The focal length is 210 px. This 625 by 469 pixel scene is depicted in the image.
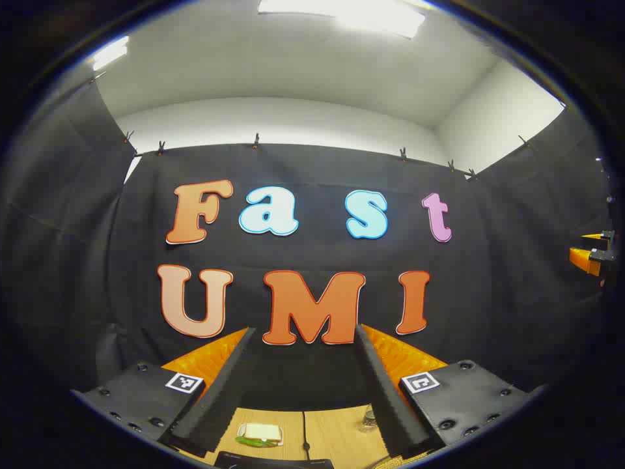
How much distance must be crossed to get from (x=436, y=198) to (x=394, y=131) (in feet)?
4.201

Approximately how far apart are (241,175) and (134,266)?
52.7cm

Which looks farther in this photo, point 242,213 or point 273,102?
point 273,102

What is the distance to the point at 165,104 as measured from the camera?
1163mm

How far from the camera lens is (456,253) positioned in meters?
0.598

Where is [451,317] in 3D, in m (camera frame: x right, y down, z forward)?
(0.508, 0.337, 0.564)

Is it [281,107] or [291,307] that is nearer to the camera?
[291,307]

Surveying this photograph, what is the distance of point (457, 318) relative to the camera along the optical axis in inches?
22.13

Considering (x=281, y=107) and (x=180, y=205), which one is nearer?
(x=180, y=205)

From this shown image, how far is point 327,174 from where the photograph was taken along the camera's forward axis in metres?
0.611

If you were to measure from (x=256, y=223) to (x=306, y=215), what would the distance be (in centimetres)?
14.5

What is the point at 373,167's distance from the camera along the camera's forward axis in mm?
625

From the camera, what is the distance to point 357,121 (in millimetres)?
1448

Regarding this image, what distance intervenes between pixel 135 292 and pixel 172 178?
0.481m

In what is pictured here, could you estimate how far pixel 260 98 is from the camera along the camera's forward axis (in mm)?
1329

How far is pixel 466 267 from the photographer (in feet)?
1.934

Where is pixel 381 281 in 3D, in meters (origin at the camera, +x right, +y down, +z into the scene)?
(0.207, 0.159, 0.578)

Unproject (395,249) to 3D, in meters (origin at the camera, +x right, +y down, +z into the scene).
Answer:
(0.255, 0.050, 0.595)

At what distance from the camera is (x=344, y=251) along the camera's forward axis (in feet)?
1.924

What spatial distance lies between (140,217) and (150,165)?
0.784 feet

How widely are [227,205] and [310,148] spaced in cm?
34.0
